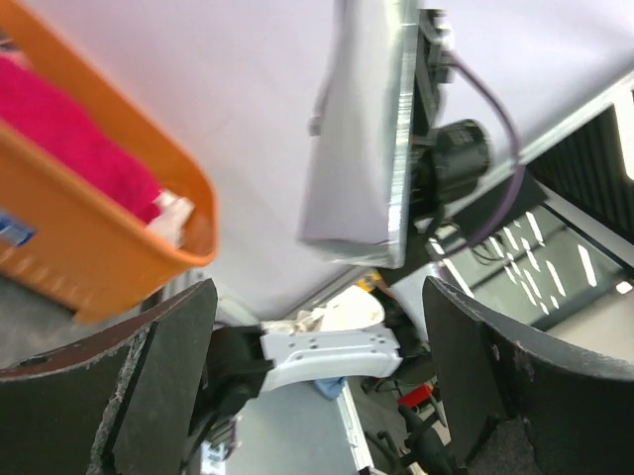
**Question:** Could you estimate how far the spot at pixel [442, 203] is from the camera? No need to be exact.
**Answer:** ~0.34 m

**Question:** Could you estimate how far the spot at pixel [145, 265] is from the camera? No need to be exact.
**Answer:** ~0.42 m

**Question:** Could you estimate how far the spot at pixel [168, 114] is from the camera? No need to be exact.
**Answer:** ~0.59 m

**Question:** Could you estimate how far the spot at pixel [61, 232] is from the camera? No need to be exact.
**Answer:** ~0.38 m

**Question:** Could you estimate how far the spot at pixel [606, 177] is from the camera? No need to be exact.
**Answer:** ~3.08 m

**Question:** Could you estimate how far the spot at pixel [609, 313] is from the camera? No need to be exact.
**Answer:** ~3.50 m

